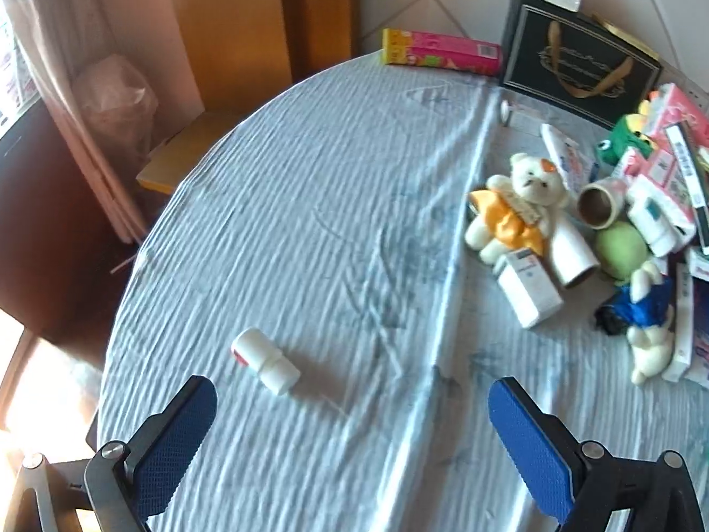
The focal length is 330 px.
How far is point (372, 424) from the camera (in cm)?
22.7
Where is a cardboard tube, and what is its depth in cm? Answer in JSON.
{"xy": [597, 204], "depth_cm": 26.6}
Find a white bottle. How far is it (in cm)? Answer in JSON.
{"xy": [265, 359], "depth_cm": 22.8}
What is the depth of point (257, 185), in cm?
34.6
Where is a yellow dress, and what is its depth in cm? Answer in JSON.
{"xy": [510, 213], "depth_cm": 26.5}
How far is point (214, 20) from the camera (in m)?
0.504
